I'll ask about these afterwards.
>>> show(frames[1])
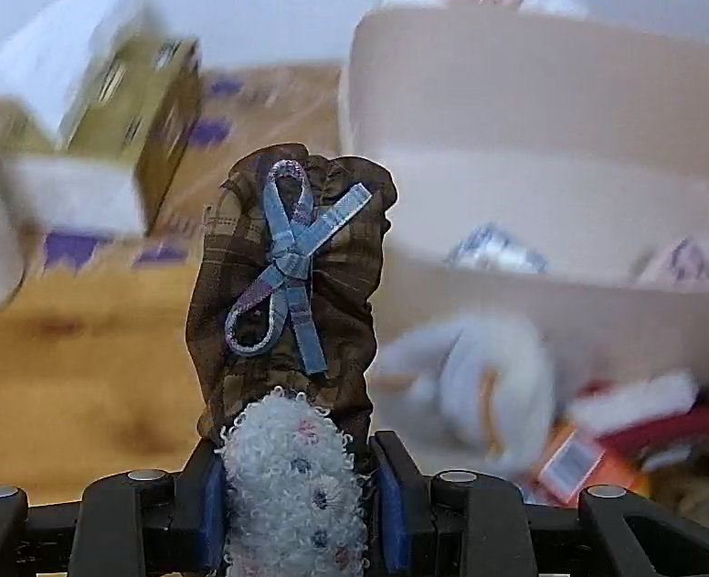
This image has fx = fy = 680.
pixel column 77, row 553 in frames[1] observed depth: 7.6cm.
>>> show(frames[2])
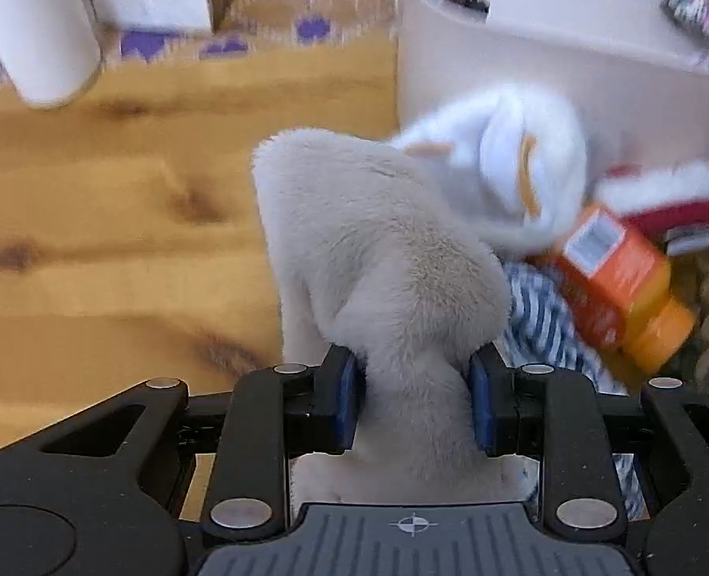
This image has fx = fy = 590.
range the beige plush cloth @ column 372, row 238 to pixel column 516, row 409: 5.2cm.
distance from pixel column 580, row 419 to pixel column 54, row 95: 37.0cm.
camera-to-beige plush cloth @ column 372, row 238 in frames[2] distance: 13.4cm.
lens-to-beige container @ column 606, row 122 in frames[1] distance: 43.9cm.
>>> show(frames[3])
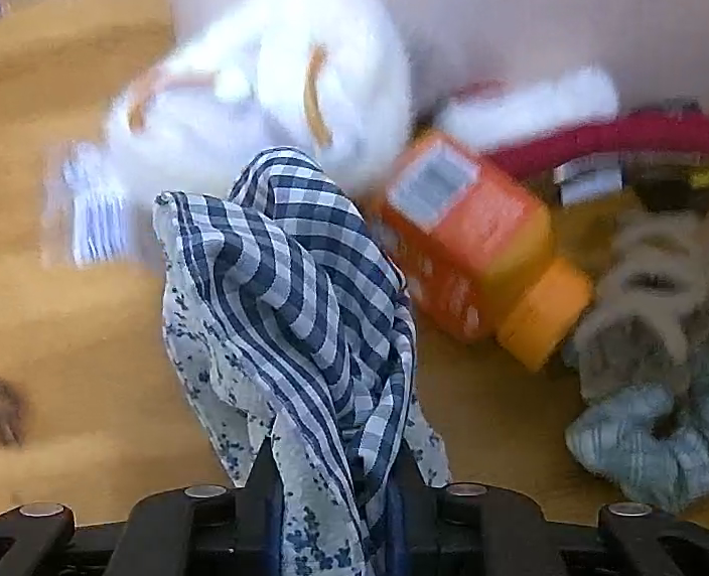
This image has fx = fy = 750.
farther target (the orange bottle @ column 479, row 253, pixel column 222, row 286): The orange bottle @ column 479, row 253.
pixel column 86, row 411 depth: 25.0cm.
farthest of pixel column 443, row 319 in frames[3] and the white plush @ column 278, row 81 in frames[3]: Pixel column 443, row 319 in frames[3].
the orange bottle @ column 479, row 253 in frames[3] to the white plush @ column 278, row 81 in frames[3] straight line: 8.1cm.
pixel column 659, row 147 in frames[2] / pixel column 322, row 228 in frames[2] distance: 20.6cm.
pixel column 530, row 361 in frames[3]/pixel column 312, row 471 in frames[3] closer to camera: Pixel column 312, row 471 in frames[3].
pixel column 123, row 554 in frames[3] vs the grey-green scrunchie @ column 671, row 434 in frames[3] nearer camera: Pixel column 123, row 554 in frames[3].
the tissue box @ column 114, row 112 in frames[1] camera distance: 38.4cm.
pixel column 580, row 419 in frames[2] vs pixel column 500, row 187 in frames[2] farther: Pixel column 500, row 187 in frames[2].
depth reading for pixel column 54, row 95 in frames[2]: 33.4cm.
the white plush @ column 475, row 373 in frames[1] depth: 26.9cm.
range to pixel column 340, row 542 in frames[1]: 12.1cm.
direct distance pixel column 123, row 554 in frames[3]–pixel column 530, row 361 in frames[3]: 18.1cm.
